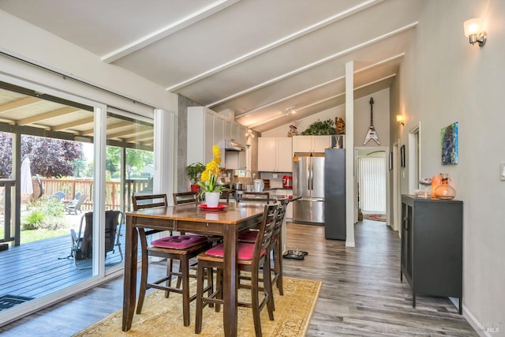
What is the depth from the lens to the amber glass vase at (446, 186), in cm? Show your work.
Edge pixels: (444, 174), (444, 199)
Real size across the view ≈ 23.7 cm
Size in the image = 199 - 174 = 25 px
Focal length ≈ 300 px
Distance from the camera = focal length * real size / size in the image = 300 * 23.7 / 25 = 284.4 cm
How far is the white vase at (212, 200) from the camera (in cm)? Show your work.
Edge pixels: (212, 192), (212, 207)
Real size across the view ≈ 14.3 cm
Size in the image = 207 - 192 = 15 px
Distance from the camera = focal length * real size / size in the image = 300 * 14.3 / 15 = 286.0 cm
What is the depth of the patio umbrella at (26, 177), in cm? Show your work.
Edge pixels: (26, 156), (27, 195)
Real size across the view ≈ 34.2 cm
Size in the image = sqrt((27 - 26)^2 + (195 - 156)^2) = 39 px
Distance from the camera = focal length * real size / size in the image = 300 * 34.2 / 39 = 263.1 cm
